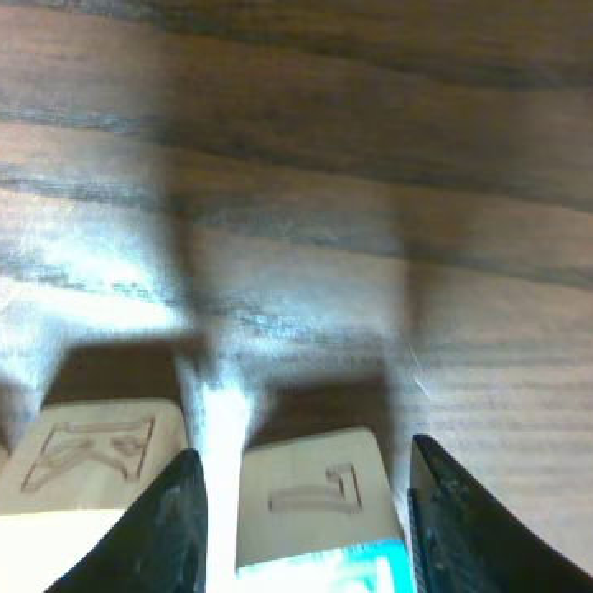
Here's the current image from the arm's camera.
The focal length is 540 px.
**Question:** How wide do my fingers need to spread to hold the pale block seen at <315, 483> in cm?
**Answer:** 2.8

